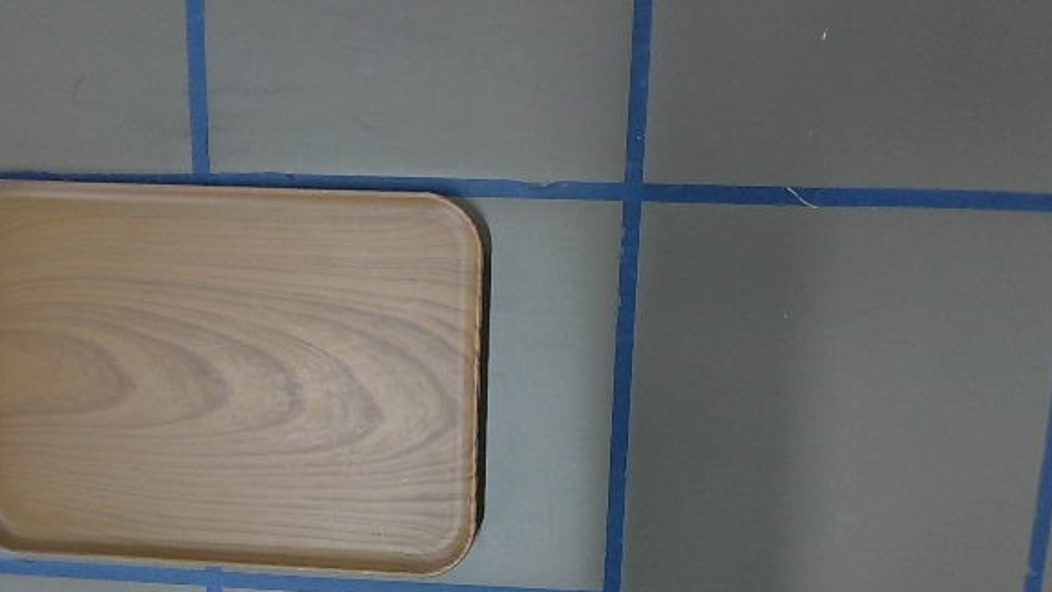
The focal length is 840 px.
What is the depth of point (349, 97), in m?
0.46
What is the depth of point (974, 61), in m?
0.44
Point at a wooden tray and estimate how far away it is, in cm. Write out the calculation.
Pixel: (212, 373)
Opposite edges: (206, 560), (219, 189)
Size in the image = √((219 − 206)² + (560 − 189)²) = 371 px
Physical size ≈ 22.2 cm
Depth = focal length × physical size ÷ size in the image = 840 × 22.2 ÷ 371 = 50.3 cm
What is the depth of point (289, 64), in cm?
46.2
